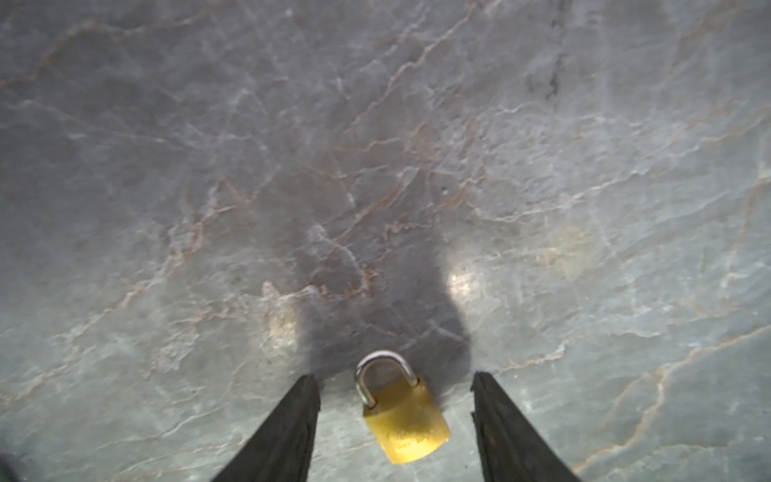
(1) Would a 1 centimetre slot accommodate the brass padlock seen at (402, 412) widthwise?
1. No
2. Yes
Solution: 1
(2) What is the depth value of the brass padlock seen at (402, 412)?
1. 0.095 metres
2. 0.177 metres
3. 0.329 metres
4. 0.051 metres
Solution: 1
